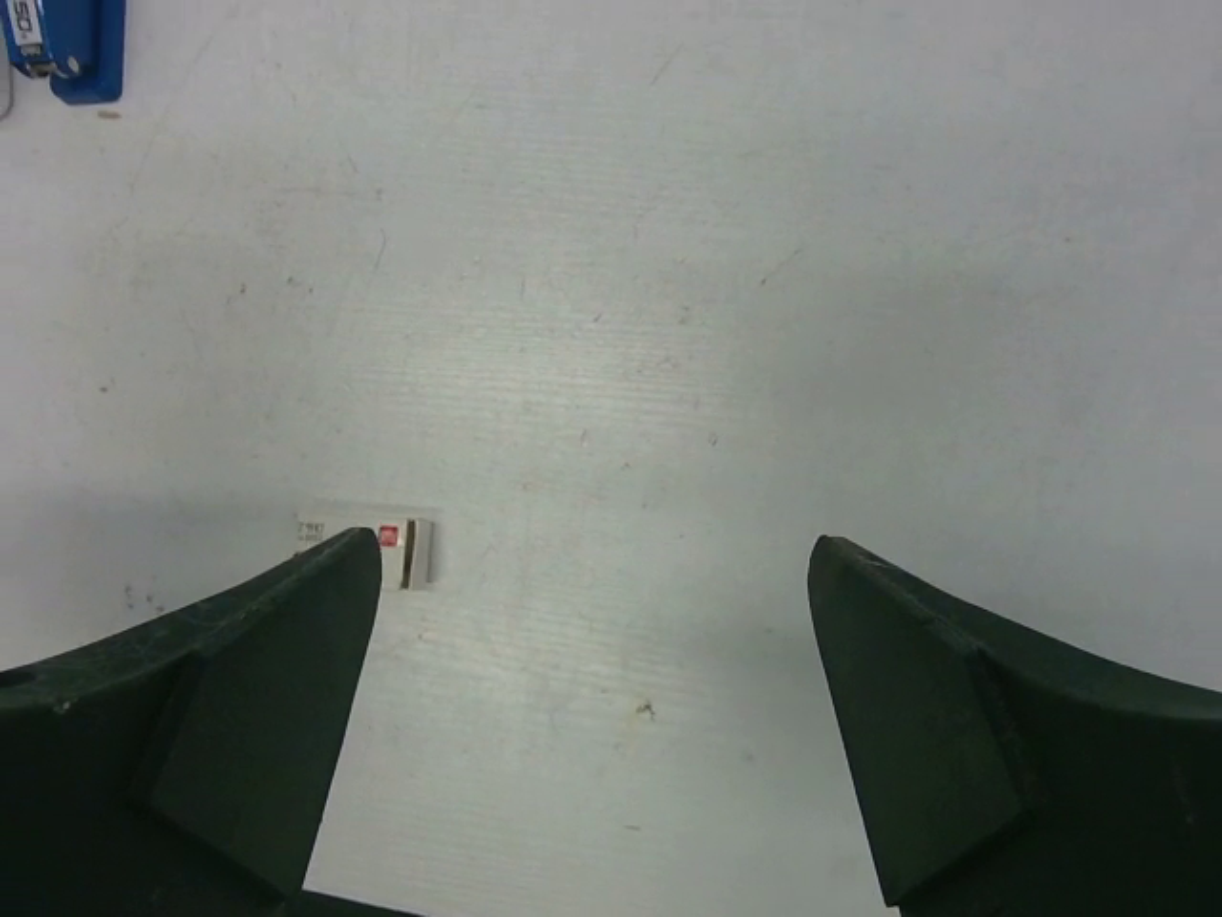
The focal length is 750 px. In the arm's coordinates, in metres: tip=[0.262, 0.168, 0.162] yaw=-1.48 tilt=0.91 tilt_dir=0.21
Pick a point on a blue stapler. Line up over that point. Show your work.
Blue stapler: pixel (62, 39)
Where the gripper would land: (661, 513)
Gap right in the picture: about -0.262 m
Gap up in the picture: about 0.209 m
Picture right, in the arm's axes = (cos(yaw), sin(yaw)) = (cos(-1.48), sin(-1.48)) = (0.091, -0.996)
Picture up, in the arm's axes = (-sin(yaw), cos(yaw)) = (0.996, 0.091)
Move = gap right * picture right + gap up * picture up = -0.262 * (0.091, -0.996) + 0.209 * (0.996, 0.091) = (0.184, 0.280) m
New position = tip + move = (0.262, 0.168) + (0.184, 0.280) = (0.446, 0.448) m
Distance to move = sqrt(0.184^2 + 0.280^2) = 0.335 m
Already lined up (within 0.02 m)? 0.335 >= 0.02, so no
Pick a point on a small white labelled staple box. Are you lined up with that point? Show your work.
Small white labelled staple box: pixel (405, 535)
Where the gripper would land: (661, 513)
Gap right in the picture: about -0.106 m
Gap up in the picture: about -0.009 m
Picture right, in the arm's axes = (cos(yaw), sin(yaw)) = (cos(-1.48), sin(-1.48)) = (0.091, -0.996)
Picture up, in the arm's axes = (-sin(yaw), cos(yaw)) = (0.996, 0.091)
Move = gap right * picture right + gap up * picture up = -0.106 * (0.091, -0.996) + (-0.009) * (0.996, 0.091) = (-0.019, 0.105) m
New position = tip + move = (0.262, 0.168) + (-0.019, 0.105) = (0.243, 0.273) m
Distance to move = sqrt((-0.019)^2 + 0.105^2) = 0.107 m
Lined up (within 0.02 m)? 0.107 >= 0.02, so no
